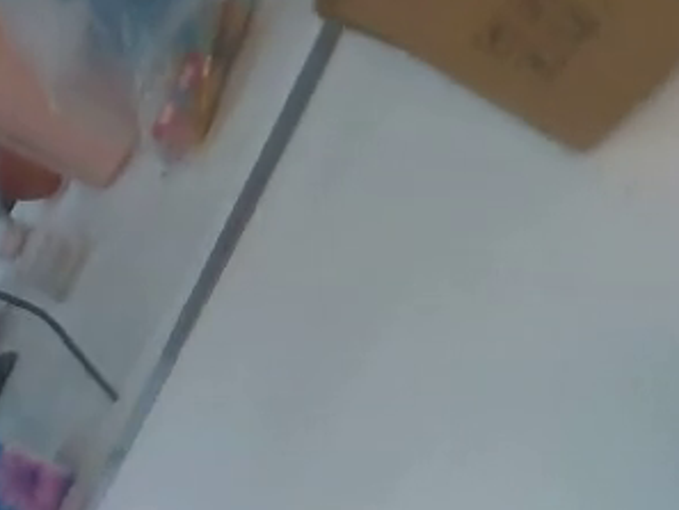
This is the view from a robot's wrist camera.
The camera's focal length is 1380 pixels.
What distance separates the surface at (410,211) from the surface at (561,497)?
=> 23.7 centimetres.
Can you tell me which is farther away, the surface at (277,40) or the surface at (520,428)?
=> The surface at (277,40).
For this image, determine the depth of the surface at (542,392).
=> 53.9 centimetres.
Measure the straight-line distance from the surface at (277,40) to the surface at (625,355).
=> 54.7 centimetres.
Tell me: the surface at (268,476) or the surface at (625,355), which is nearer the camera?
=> The surface at (625,355).
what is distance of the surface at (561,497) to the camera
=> 49.9 centimetres.
